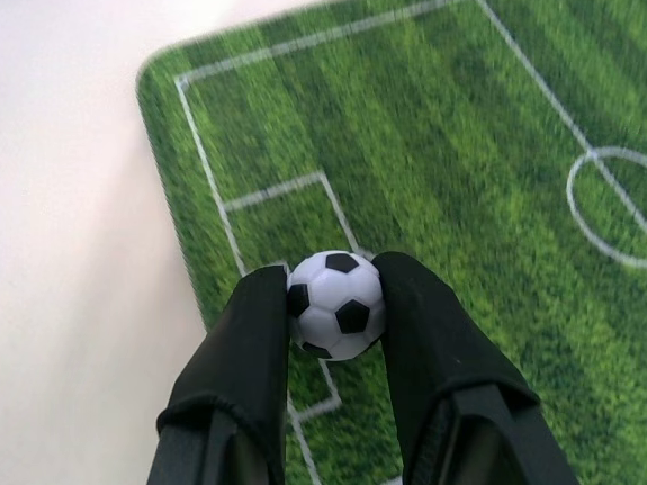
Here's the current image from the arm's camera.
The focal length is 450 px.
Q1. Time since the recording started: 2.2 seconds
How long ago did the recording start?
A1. 2.2 seconds ago

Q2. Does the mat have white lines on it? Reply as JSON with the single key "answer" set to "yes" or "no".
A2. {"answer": "yes"}

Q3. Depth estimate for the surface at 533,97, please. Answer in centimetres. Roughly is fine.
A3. That's 15 centimetres.

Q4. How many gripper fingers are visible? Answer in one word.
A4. Two

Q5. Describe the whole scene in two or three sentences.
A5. A dark two-fingered gripper holds a small black-and-white soccer ball. Below it is a green mat printed to look like a striped soccer field with white lines. The mat lies on a plain, pale surface.

